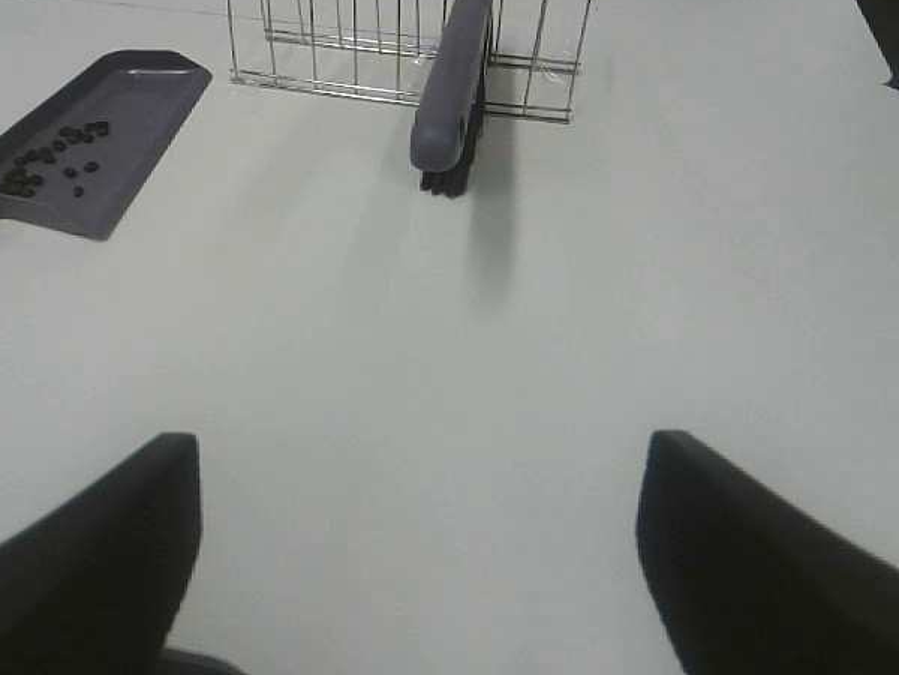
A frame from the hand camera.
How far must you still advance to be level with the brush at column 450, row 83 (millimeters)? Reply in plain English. Projected onto the approach axis, the distance from the fingertips to the brush at column 450, row 83 comes to 359 mm.
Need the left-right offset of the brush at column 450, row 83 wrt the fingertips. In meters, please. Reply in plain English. The horizontal offset in the image from the tool tip to the brush at column 450, row 83 is 0.025 m to the right.
